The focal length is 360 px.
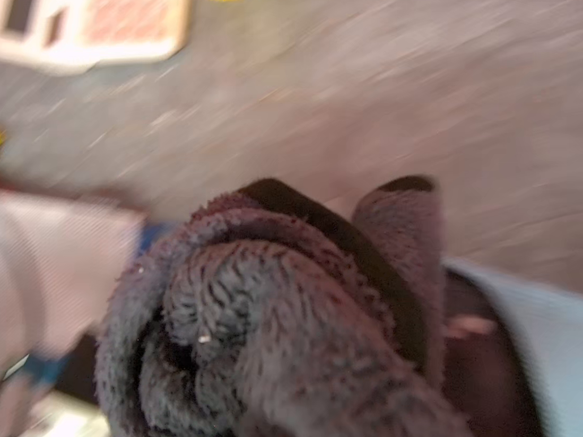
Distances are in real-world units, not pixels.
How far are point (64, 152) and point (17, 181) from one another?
4.7 cm

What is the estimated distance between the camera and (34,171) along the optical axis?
0.29 m

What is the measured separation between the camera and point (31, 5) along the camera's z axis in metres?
0.29

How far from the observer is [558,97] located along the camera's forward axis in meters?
0.21

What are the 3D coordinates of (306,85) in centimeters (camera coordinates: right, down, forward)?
(1.0, -8.8, 25.2)

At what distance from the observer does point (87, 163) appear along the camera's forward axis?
0.28m

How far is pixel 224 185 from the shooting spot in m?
0.25

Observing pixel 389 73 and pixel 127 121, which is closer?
pixel 389 73

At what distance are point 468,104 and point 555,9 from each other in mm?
81

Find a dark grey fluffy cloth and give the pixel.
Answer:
(270, 340)

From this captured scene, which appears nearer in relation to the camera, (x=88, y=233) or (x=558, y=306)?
(x=558, y=306)

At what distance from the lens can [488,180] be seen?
209 mm

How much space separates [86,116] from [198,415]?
0.28m

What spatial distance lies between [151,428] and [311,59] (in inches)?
9.28

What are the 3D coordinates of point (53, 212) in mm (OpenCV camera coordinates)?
(-182, -4, 271)

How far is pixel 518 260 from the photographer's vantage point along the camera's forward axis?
7.68 inches

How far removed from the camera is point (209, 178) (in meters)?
0.25

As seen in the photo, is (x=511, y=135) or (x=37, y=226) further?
(x=37, y=226)
